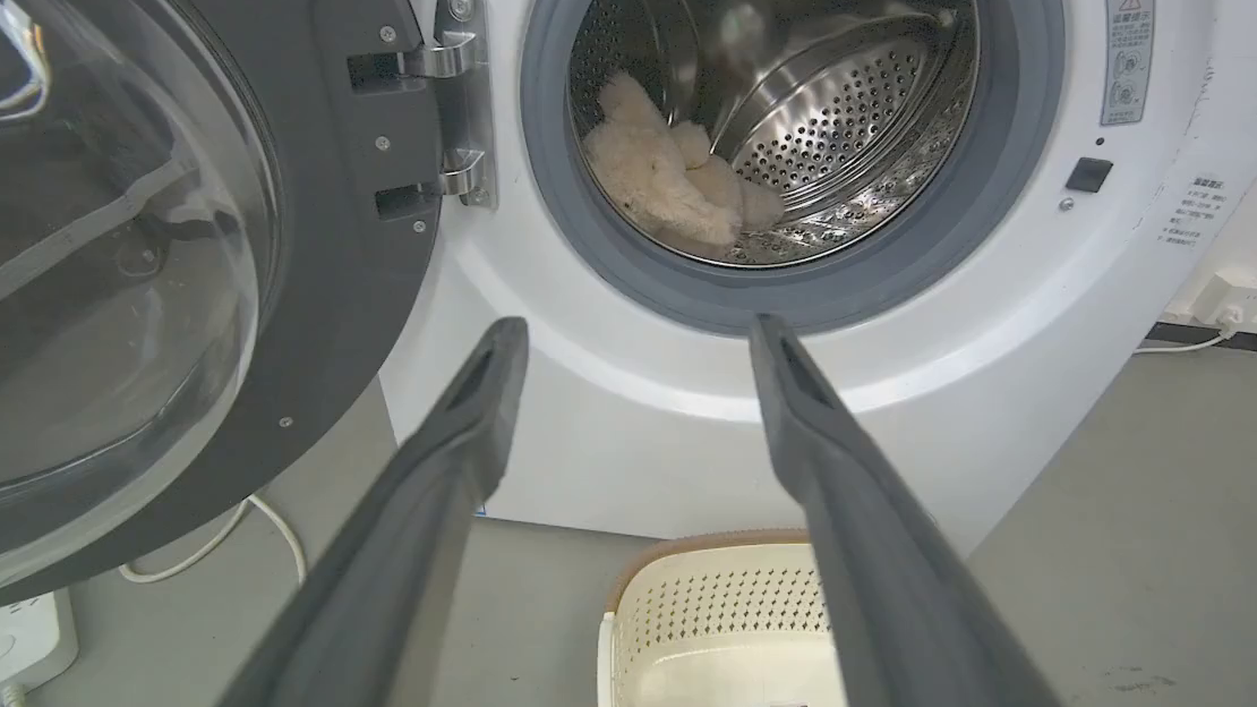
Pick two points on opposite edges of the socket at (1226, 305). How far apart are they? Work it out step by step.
Actual size: about 10.4 cm
Opposite edges: (1212, 325), (1248, 275)
Apparent size = sqrt((1248 - 1212)^2 + (325 - 275)^2) = 62 px
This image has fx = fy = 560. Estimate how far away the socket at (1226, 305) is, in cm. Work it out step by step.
Distance from the camera = focal length * actual size / apparent size = 560 * 10.4 / 62 = 93.9 cm
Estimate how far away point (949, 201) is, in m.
0.403
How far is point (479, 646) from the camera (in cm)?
53.2
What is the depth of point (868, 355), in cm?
45.5
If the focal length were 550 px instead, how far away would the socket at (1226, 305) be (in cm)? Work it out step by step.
Distance from the camera = focal length * actual size / apparent size = 550 * 10.4 / 62 = 92.3 cm
